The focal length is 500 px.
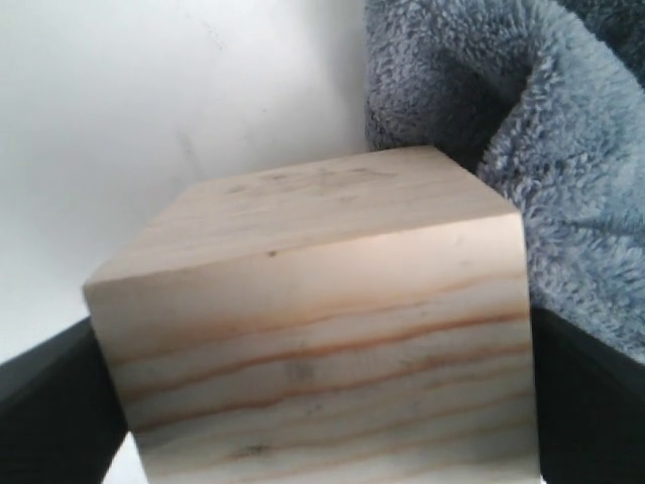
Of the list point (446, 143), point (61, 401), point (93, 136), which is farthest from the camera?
point (93, 136)

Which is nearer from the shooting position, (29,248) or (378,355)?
(378,355)

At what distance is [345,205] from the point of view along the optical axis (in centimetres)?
11.2

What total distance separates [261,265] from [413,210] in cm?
3.3

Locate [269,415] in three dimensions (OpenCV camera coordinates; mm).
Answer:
(-10, 38, 97)

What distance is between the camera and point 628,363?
0.087 meters

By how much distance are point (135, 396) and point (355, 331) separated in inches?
1.73

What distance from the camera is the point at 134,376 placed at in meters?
0.095

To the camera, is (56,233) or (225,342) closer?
(225,342)

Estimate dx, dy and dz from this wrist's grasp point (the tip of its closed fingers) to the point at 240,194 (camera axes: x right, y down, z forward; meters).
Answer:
(-0.024, -0.041, 0.018)

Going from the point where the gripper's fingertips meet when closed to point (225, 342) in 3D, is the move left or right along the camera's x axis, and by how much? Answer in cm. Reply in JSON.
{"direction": "left", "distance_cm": 2.0}

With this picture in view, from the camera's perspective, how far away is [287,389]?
96mm

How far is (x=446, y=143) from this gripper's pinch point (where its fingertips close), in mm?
79

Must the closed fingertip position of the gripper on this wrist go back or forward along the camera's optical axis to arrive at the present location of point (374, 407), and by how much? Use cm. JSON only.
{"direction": "back", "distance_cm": 2.3}

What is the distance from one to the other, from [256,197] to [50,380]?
0.217 ft

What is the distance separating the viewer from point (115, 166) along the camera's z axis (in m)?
0.186

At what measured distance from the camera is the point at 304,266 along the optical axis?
91 millimetres

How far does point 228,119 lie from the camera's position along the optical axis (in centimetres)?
17.8

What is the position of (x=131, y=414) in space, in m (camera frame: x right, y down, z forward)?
(-0.037, 0.037, 0.096)

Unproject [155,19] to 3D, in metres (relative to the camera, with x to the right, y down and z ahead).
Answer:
(-0.057, -0.069, 0.173)

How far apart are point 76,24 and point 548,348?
17.8cm

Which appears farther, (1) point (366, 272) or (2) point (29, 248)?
(2) point (29, 248)

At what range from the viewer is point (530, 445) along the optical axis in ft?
0.328

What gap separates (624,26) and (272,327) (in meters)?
0.143

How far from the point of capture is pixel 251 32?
171 millimetres

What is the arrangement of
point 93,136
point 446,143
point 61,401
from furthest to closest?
point 93,136 → point 446,143 → point 61,401

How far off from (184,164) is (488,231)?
0.126m
